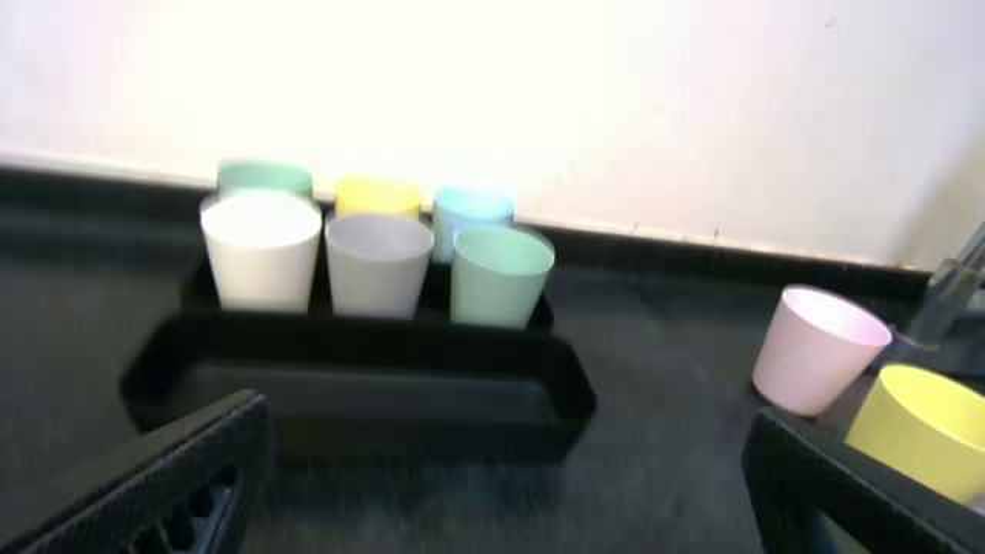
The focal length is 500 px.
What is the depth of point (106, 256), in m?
0.416
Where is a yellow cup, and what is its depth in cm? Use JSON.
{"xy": [921, 428], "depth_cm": 27.7}
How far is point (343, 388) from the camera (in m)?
0.330
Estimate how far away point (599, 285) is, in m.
0.529
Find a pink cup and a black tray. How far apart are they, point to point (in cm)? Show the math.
Pink cup: at (818, 347), depth ≈ 35.9 cm
Black tray: at (354, 394), depth ≈ 32.8 cm
Difference in the image plane ≈ 32.9 cm
Depth difference = 35.9 - 32.8 = 3.1 cm
Total distance = √(difference in the image plane² + depth difference²) = √(32.9² + 3.1²) = 33.0 cm
